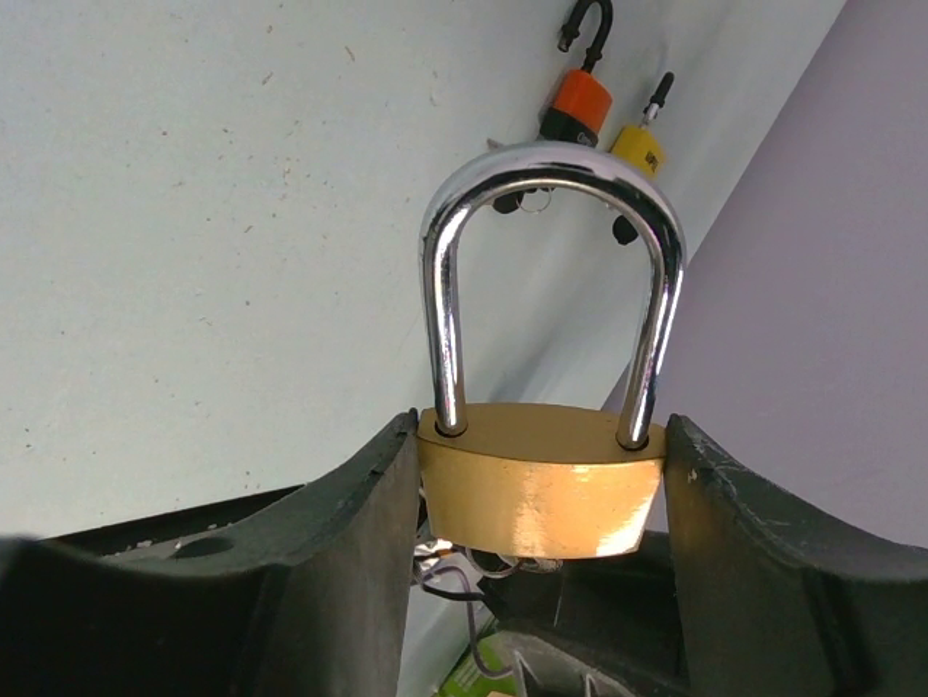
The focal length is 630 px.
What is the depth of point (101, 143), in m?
0.202
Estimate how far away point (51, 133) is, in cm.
19.1
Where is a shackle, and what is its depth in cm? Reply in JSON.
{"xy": [563, 166], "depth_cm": 10.8}
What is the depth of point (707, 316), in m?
0.790
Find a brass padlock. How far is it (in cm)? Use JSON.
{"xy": [541, 476], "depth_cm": 13.0}
